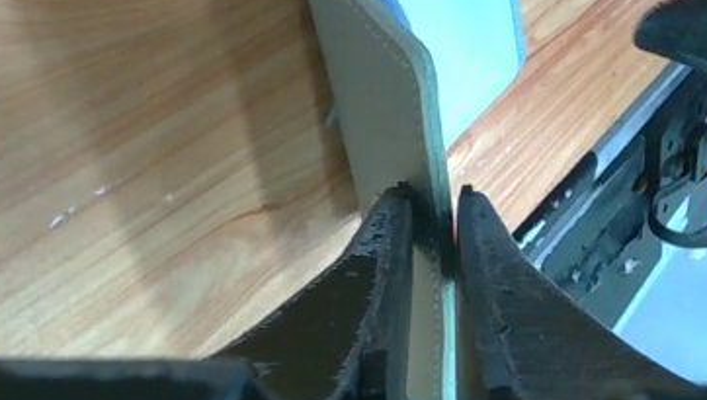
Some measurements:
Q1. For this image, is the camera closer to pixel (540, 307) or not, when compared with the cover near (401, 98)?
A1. yes

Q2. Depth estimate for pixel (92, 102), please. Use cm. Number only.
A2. 16.4

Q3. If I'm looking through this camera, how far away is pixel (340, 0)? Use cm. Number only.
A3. 16.0

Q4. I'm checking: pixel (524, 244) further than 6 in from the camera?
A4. yes

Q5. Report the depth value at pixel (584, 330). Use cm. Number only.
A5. 8.7

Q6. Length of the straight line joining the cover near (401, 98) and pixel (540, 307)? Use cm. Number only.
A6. 5.6

